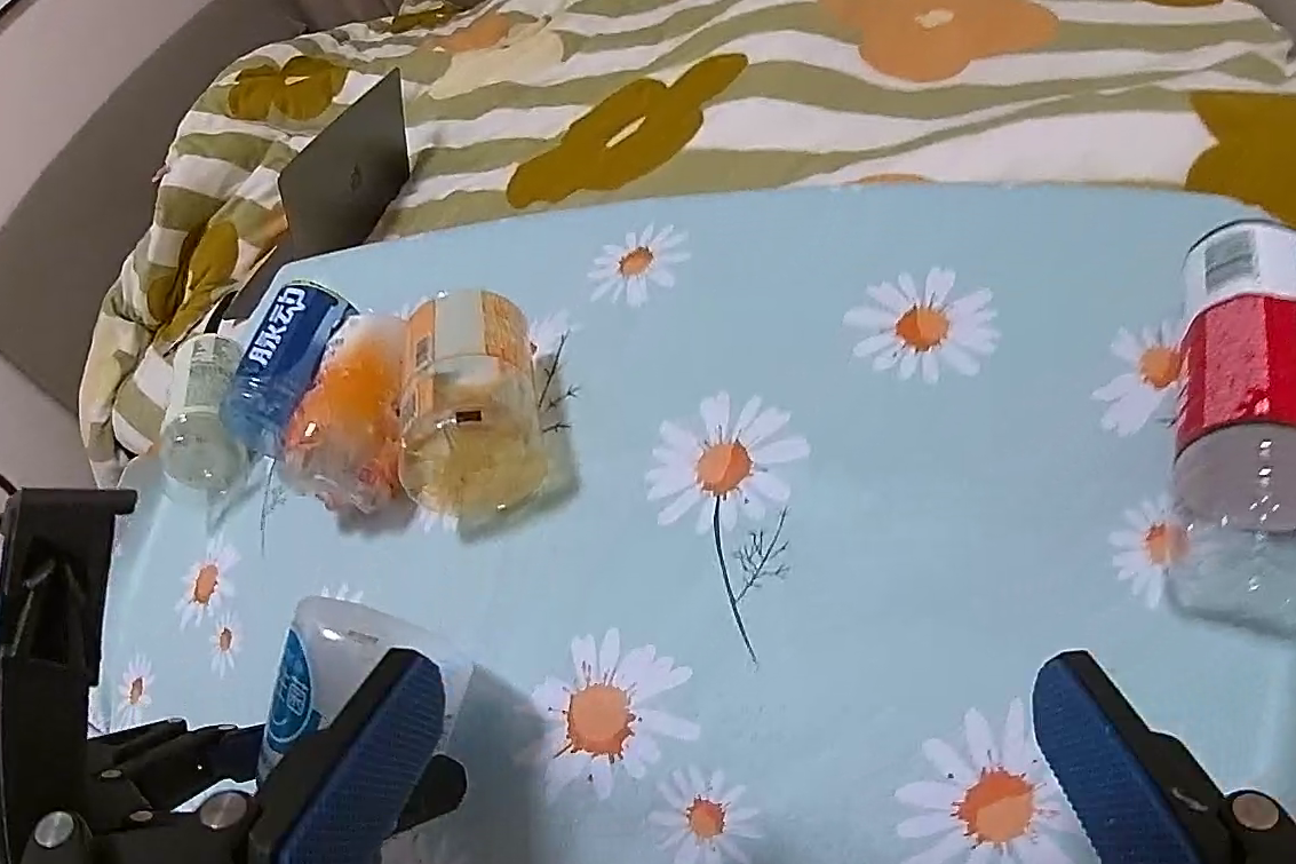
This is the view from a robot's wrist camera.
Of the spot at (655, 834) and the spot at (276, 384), the spot at (276, 384) is higher.
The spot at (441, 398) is 5.8 centimeters above the tabletop.
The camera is 22.2 centimeters above the tabletop.
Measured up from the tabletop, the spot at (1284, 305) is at 6.0 centimeters.
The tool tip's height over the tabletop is 9.7 centimeters.
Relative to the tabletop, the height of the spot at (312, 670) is 7.4 centimeters.
